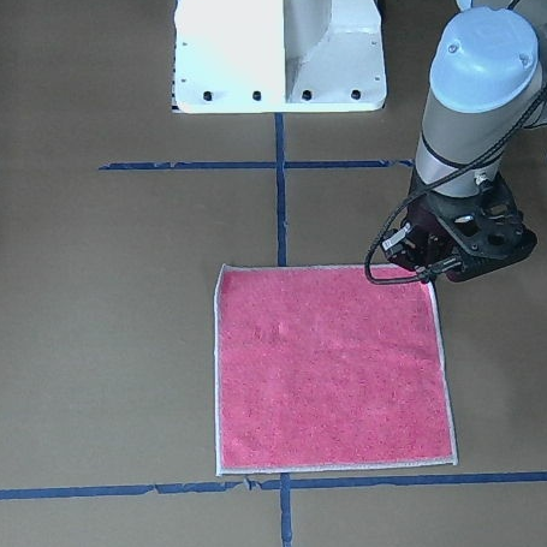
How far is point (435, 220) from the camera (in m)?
0.78
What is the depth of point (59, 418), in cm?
85.3
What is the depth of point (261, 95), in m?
1.02
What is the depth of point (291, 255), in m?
0.94
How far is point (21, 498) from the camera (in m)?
0.82
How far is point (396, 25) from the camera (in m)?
1.08
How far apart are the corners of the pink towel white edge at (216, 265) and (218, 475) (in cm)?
24.1
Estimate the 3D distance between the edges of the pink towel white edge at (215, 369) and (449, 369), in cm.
24.9
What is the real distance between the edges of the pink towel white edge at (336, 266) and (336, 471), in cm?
23.8
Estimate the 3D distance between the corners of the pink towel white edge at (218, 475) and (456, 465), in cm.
24.2
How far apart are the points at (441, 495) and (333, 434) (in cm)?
12.6
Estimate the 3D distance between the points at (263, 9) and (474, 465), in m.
0.58
